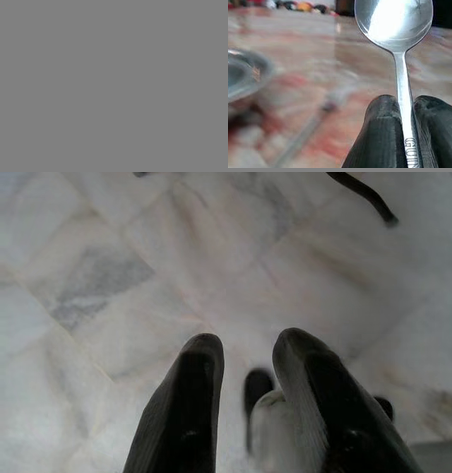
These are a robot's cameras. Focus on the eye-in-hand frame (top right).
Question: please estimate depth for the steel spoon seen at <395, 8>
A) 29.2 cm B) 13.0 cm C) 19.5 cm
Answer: B

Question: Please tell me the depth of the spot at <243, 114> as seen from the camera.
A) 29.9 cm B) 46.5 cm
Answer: A

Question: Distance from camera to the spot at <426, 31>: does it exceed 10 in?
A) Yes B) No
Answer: B

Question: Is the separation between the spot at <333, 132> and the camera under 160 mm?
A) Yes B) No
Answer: B

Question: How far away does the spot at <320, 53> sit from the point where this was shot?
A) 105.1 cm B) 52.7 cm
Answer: B

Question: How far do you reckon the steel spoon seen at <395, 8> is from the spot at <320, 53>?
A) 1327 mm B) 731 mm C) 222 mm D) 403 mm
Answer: D

